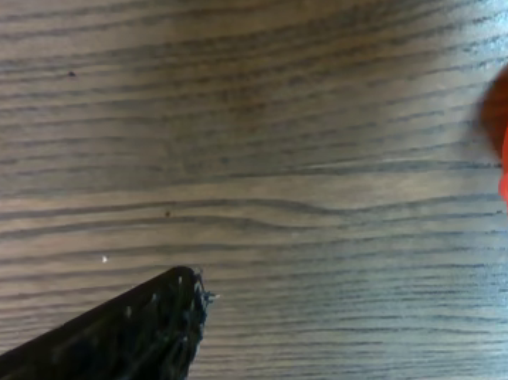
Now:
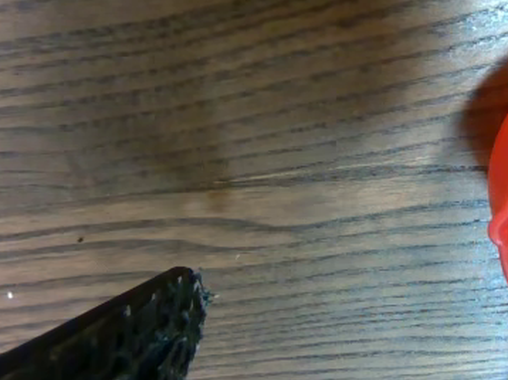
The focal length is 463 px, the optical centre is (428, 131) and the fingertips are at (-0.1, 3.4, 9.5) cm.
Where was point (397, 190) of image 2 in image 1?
[432, 182]
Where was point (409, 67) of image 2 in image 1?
[446, 78]
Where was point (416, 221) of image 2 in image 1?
[447, 210]
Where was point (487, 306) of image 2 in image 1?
[505, 290]
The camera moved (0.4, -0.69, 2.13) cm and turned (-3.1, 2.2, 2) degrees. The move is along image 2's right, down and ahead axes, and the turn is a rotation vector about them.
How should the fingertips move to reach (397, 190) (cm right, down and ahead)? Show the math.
Same point in image 1: (432, 182)
Lens distortion: small
Without the rotation = (432, 182) rotated by (3.1, -2.2, -2) degrees = (416, 157)
Shift in y = 157 − 190 = -33 px
Pixels from centre = 157 − 131 = 26 px
Depth = (focal length × move down − pixels from centre × move ahead) ÷ shift = (463 × (-0.69) − 26 × 2.13) ÷ (-33) = (-319.47 − 55.38) ÷ (-33) = -374.85 ÷ (-33) = 11.4 cm
Right of the camera = (x − centre x) × depth ÷ focal length = (397 − 428) × 11.4 ÷ 463 = -0.8 cm
Down from the camera = (y − centre y) × depth ÷ focal length = (190 − 131) × 11.4 ÷ 463 = 1.5 cm
Offset = (right, down, depth) − fingertips = (-0.8, 1.5, 11.4) − (-0.1, 3.4, 9.5) = (-0.7, -1.9, 1.9) cm
Between the fingers? no
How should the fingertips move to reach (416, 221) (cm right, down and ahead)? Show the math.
Same point in image 1: (447, 210)
Lens distortion: small
Without the rotation = (447, 210) rotated by (3.1, -2.2, -2) degrees = (431, 184)
Shift in y = 184 − 221 = -37 px
Pixels from centre = 184 − 131 = 53 px
Depth = (focal length × move down − pixels from centre × move ahead) ÷ shift = (463 × (-0.69) − 53 × 2.13) ÷ (-37) = (-319.47 − 112.89) ÷ (-37) = -432.36 ÷ (-37) = 11.7 cm
Right of the camera = (x − centre x) × depth ÷ focal length = (416 − 428) × 11.7 ÷ 463 = -0.3 cm
Down from the camera = (y − centre y) × depth ÷ focal length = (221 − 131) × 11.7 ÷ 463 = 2.3 cm
Offset = (right, down, depth) − fingertips = (-0.3, 2.3, 11.7) − (-0.1, 3.4, 9.5) = (-0.2, -1.1, 2.2) cm
Between the fingers? no
